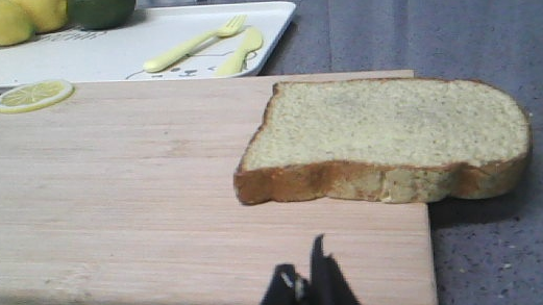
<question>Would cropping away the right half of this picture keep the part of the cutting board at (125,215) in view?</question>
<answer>Yes.</answer>
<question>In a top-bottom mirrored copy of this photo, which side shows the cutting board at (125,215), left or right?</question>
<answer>Left.</answer>
